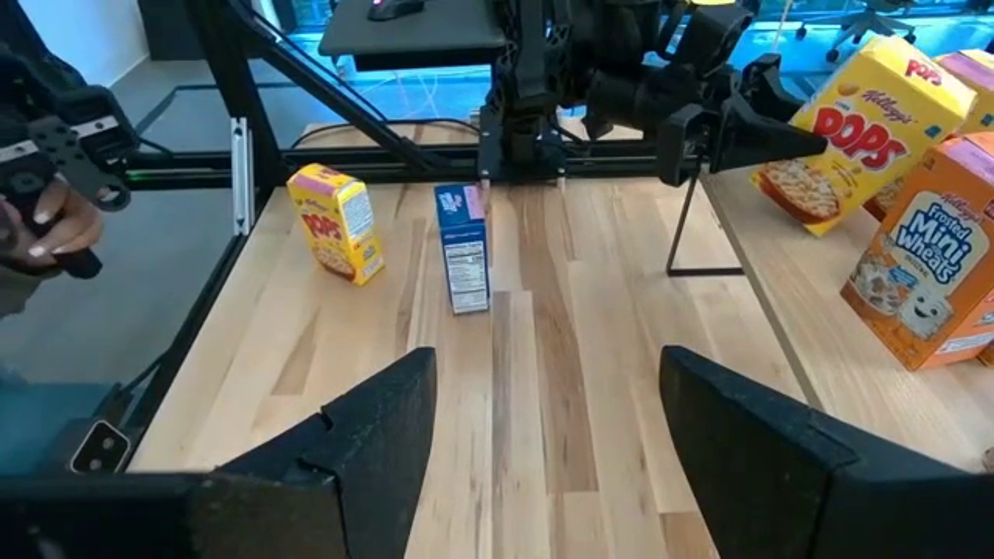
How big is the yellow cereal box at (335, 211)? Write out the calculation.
Physical span: about 13.9 cm
Edge pixels: (317, 165), (363, 283)
Apparent span = sqrt((363 - 317)^2 + (283 - 165)^2) = 127 px
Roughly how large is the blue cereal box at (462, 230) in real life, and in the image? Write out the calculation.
Physical span: about 13.4 cm
Edge pixels: (457, 184), (473, 311)
Apparent span = sqrt((473 - 457)^2 + (311 - 184)^2) = 128 px
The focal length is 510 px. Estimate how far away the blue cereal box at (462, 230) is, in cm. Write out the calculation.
Depth = focal length * physical span / apparent span = 510 * 13.4 / 128 = 53.4 cm
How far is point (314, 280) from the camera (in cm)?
59.2
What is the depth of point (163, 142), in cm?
249.2
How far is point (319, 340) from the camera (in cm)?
52.7
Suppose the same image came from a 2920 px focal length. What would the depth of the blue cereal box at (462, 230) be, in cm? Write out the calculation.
Depth = focal length * physical span / apparent span = 2920 * 13.4 / 128 = 305.7 cm
